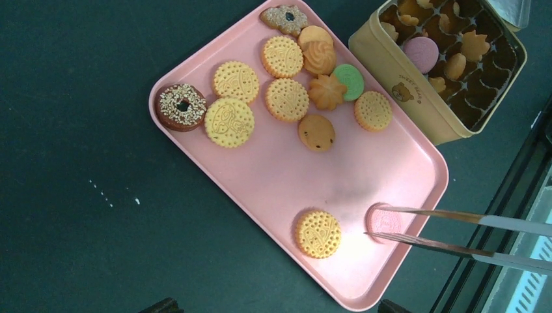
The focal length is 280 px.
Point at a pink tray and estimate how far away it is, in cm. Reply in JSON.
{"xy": [384, 166], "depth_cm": 33.5}
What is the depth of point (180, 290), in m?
0.246
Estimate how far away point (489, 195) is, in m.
0.386
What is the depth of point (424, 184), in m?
0.350
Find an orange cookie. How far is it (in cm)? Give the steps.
Position in the image: (286, 100)
Endpoints: (287, 78), (287, 121)
Size in the image = 121 - 78 = 43 px
Actual size ≈ 4.7 cm
Distance = focal length × actual size / size in the image = 280 × 4.7 / 43 = 30.6 cm
